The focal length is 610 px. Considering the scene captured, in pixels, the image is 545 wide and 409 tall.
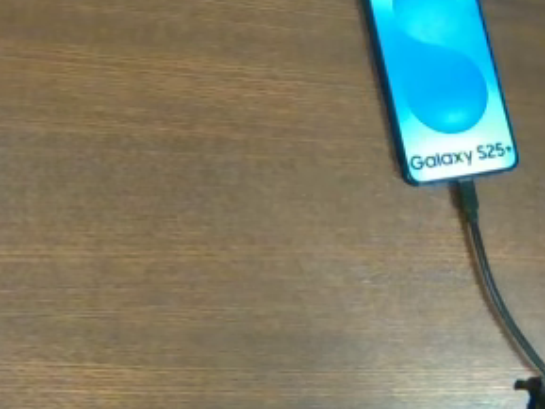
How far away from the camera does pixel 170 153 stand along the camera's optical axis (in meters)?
0.337

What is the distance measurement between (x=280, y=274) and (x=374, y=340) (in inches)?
2.58

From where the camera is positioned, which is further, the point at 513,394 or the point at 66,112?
the point at 513,394

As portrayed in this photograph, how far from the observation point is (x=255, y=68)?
1.176 ft

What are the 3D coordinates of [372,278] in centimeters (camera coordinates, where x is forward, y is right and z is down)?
(35.4, 5.7, 4.2)

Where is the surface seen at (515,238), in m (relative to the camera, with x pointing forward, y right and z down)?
(0.382, 0.148, 0.021)

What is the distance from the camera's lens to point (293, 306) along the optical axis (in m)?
0.340

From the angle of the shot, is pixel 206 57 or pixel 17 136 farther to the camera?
pixel 206 57

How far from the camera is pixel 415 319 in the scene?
0.356 metres

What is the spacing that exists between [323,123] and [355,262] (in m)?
0.083

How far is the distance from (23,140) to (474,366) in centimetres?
28.3

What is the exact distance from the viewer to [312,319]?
34.1cm

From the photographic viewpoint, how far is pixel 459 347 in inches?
14.18

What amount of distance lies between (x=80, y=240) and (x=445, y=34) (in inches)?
9.93

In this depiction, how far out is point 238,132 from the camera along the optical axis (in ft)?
1.145

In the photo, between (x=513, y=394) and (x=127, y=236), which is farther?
(x=513, y=394)

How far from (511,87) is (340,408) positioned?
22.8 cm

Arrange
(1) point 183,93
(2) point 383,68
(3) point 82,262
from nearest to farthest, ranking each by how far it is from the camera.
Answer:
(3) point 82,262, (1) point 183,93, (2) point 383,68

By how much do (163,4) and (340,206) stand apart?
0.509 feet

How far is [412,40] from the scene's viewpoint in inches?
14.97

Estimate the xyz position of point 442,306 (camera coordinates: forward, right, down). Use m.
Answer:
(0.362, 0.098, 0.059)

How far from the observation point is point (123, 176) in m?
0.329

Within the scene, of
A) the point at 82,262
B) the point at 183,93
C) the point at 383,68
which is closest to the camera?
the point at 82,262
